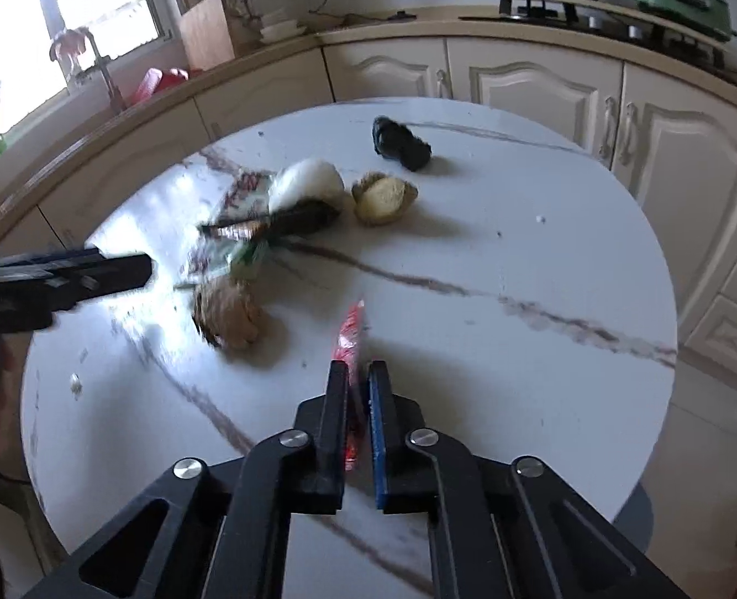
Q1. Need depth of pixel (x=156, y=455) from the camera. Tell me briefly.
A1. Roughly 13 cm from the viewpoint.

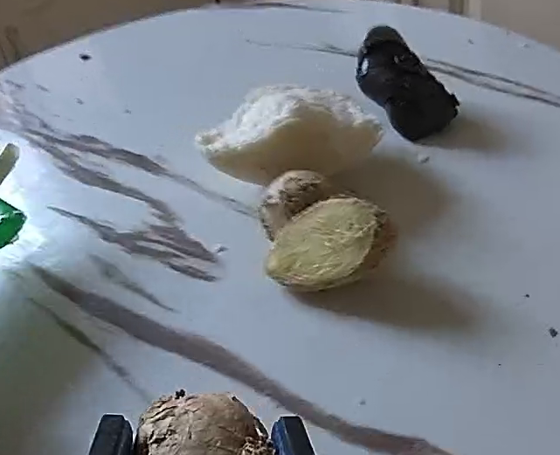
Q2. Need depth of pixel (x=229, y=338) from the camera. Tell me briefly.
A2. Roughly 15 cm from the viewpoint.

